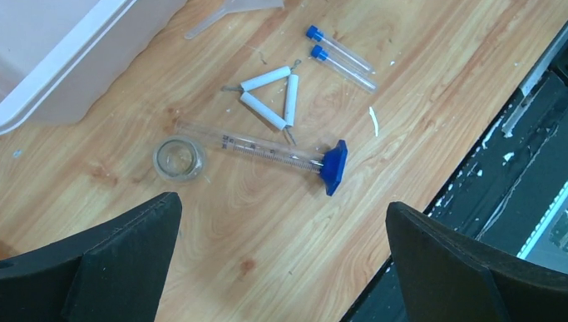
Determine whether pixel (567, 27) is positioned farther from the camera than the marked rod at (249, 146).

yep

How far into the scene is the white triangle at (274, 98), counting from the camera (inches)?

I'd say 15.1in.

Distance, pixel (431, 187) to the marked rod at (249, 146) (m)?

Best guess: 0.212m.

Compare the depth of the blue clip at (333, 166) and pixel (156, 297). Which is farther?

The blue clip at (333, 166) is the farther one.

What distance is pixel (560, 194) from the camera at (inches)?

Its depth is about 17.1in.

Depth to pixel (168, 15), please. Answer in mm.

Depth: 344mm.

